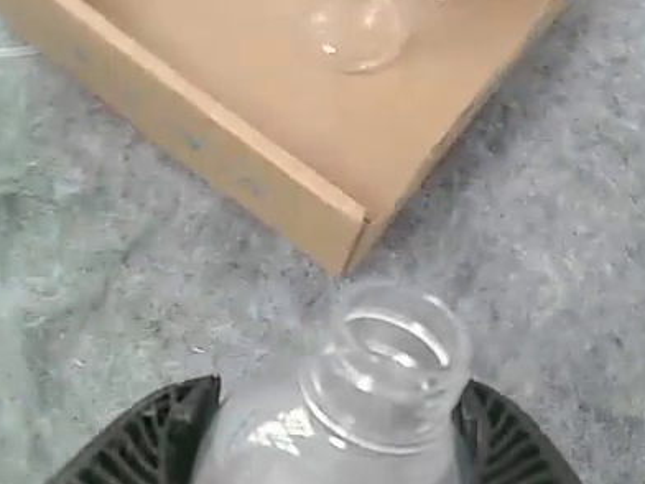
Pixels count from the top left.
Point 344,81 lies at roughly 30.7 cm from the camera.
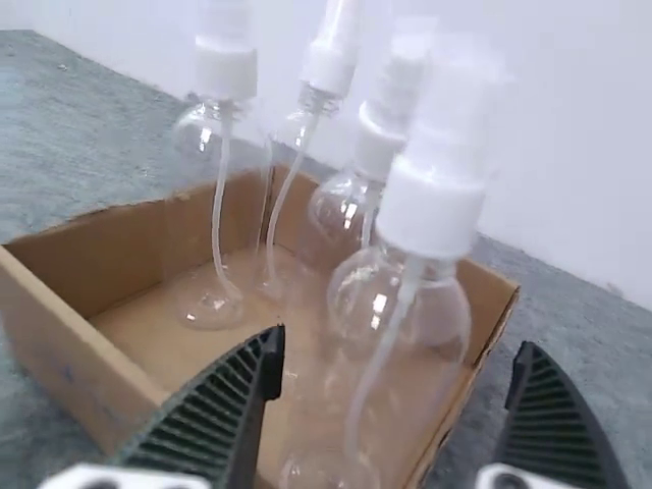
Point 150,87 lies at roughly 50.6 cm from the camera.
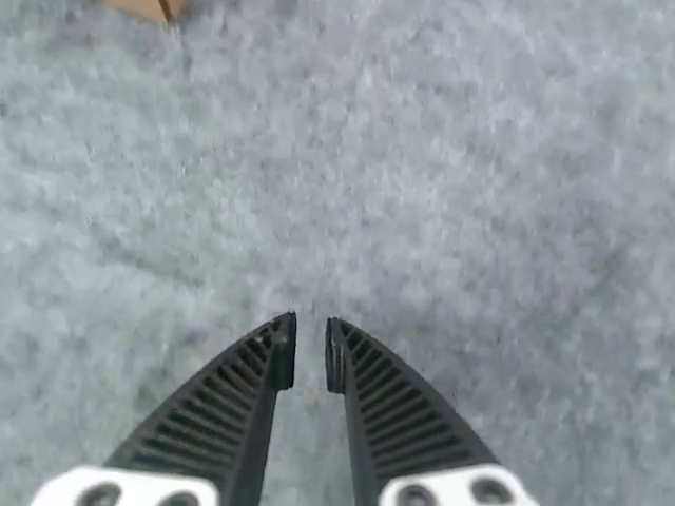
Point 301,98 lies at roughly 17.8 cm from the camera.
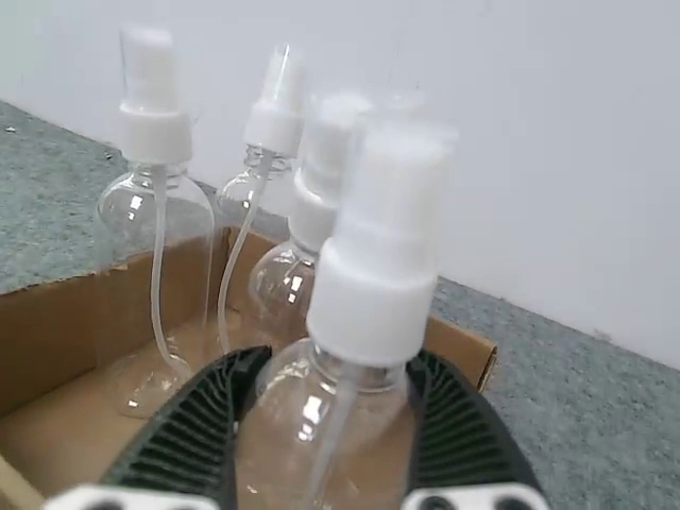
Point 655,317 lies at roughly 32.8 cm from the camera.
